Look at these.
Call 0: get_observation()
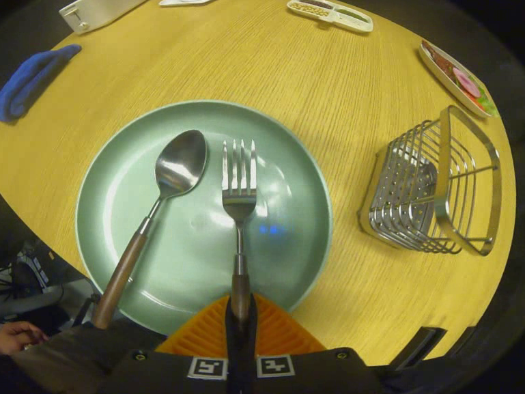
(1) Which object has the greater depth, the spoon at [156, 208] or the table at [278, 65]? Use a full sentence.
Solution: Comparing how far the spoon at [156, 208] and the table at [278, 65] are from the camera, the farther is the table.
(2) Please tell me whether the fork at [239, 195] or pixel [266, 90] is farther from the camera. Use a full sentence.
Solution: Seen from the camera, of the fork at [239, 195] and pixel [266, 90] the further one is pixel [266, 90].
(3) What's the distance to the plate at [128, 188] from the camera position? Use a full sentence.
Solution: From where the picture was taken, the plate at [128, 188] is about 6.0 inches away.
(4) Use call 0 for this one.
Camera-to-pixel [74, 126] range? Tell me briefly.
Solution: Pixel [74, 126] is at a depth of 6.8 inches.
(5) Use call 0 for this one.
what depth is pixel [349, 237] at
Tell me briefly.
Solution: From the lens, pixel [349, 237] is about 6.3 inches away.
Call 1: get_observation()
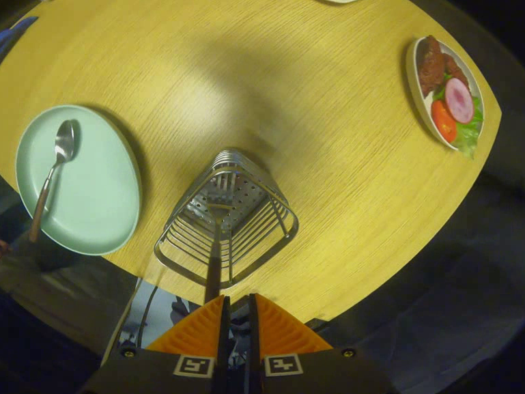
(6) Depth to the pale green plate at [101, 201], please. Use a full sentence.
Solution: The camera is separated from the pale green plate at [101, 201] by 8.3 inches.
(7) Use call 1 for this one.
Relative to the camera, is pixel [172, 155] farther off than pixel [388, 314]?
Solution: No
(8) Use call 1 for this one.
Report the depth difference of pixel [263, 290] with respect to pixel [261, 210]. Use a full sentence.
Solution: The front-to-back separation from pixel [261, 210] back to pixel [263, 290] is 2.0 inches.
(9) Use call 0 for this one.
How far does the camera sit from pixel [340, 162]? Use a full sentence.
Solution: The estimated depth of pixel [340, 162] from the camera is 7.0 inches.
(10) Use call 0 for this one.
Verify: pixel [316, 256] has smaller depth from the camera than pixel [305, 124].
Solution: Yes
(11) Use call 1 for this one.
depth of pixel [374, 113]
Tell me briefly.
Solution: In camera coordinates, pixel [374, 113] has a depth of 8.5 inches.
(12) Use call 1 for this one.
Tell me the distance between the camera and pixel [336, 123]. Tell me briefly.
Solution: The camera's distance to pixel [336, 123] comes out to 8.6 inches.
